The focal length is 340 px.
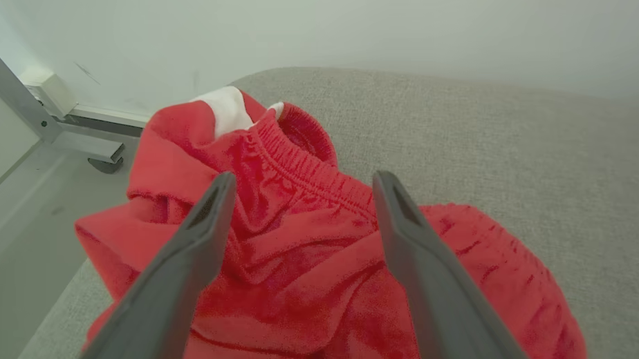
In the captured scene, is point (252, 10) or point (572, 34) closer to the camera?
point (572, 34)

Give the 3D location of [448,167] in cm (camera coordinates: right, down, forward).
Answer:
(9.1, -0.9, 24.3)

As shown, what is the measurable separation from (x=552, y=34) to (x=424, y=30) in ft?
0.434

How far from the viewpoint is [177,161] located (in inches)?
6.68

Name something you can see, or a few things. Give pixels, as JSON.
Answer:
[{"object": "garment", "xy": [301, 282]}]

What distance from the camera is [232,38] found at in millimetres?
467

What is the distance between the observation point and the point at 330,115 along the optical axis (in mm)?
289

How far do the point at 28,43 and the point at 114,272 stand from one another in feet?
2.319

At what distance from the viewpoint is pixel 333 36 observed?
428mm

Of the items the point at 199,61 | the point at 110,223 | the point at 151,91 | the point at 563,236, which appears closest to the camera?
the point at 110,223

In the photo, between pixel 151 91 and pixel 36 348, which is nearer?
pixel 36 348

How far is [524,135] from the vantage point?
0.809 ft

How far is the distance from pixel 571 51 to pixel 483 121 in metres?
0.213

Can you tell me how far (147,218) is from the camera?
0.155 m

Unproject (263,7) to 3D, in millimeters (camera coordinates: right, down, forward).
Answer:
(-72, -220, 423)

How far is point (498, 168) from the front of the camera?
23.2cm

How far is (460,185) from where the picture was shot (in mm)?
232

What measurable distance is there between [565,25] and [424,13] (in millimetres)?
143
